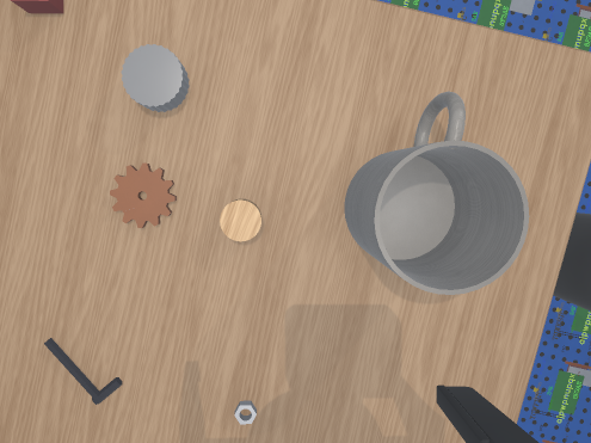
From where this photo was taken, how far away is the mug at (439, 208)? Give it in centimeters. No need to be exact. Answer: 39
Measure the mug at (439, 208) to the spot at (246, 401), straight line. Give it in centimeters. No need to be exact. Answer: 23
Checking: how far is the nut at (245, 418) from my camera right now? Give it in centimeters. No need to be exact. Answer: 40
